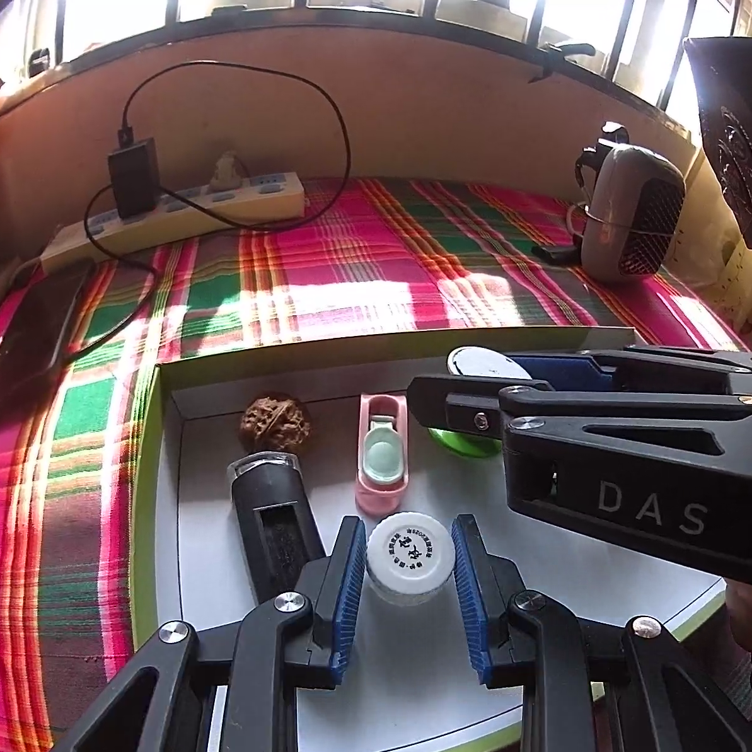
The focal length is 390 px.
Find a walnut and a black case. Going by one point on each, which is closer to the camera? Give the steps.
Walnut: pixel (275, 423), depth ≈ 13.2 cm
Black case: pixel (275, 524), depth ≈ 11.2 cm
Depths: 11.2 < 13.2
Answer: black case
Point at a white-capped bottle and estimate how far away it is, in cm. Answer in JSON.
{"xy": [410, 555], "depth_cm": 11.3}
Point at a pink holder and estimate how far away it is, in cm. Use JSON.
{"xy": [383, 464], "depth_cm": 13.2}
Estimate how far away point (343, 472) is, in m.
0.151
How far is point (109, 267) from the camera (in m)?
0.232
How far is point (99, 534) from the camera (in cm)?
11.8
